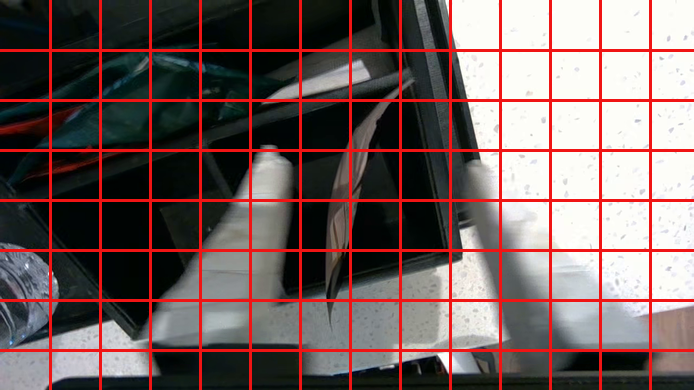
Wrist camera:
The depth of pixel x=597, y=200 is 20.9 cm.
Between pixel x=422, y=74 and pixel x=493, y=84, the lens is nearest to pixel x=422, y=74.
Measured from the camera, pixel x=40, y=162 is 13.2 cm away.
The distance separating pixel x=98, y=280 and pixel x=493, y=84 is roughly 23.1 cm.
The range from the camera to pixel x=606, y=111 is 19.5 cm.
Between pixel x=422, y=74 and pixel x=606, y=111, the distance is 14.3 cm.
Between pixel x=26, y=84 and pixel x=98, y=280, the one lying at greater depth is pixel x=98, y=280.
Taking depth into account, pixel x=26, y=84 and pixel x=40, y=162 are 3.2 cm apart.
